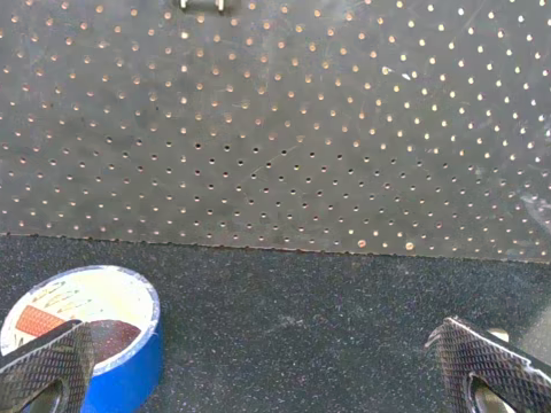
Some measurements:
> From this vantage point, how far off is the surface at (139, 242)?
A) 37 cm
B) 20 cm
A
> If I drew a straight line from the surface at (545, 134) to the surface at (181, 257), how long would it be?
A) 34 cm
B) 12 cm
C) 20 cm
D) 7 cm
A
> Please compute the straight-line distance between the surface at (156, 185) and the surface at (352, 285).
A) 9 cm
B) 20 cm
C) 13 cm
D) 30 cm
B
> How far is the surface at (156, 185) from where the picture was taken?
A) 34 cm
B) 22 cm
A
> Estimate the camera's range to the surface at (545, 134).
A) 33 cm
B) 69 cm
A
> What's the depth to the surface at (502, 236)?
A) 60 cm
B) 38 cm
C) 155 cm
D) 97 cm
B
